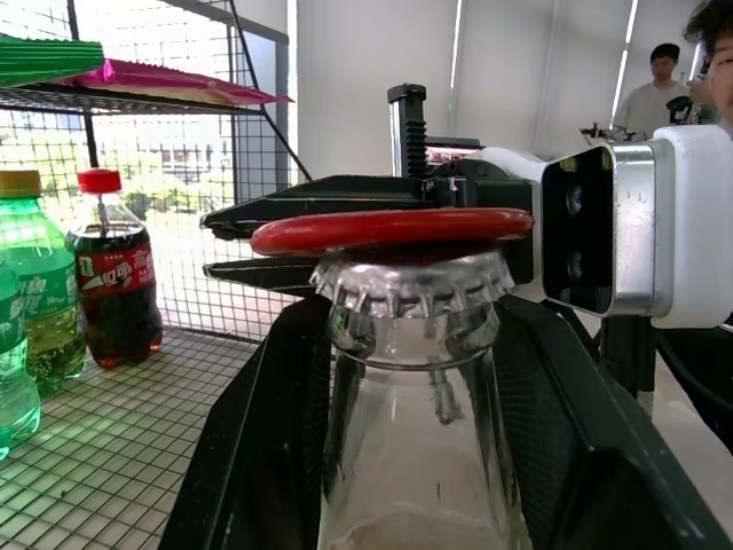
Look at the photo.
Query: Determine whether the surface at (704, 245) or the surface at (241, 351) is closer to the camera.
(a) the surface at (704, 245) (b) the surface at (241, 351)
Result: a
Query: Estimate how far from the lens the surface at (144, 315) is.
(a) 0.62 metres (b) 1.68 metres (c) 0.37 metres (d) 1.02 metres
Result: c
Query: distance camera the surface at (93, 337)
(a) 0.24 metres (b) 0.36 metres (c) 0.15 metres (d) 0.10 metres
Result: b
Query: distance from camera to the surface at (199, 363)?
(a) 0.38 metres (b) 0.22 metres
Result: a
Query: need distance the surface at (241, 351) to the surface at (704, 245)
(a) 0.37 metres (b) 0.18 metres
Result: a
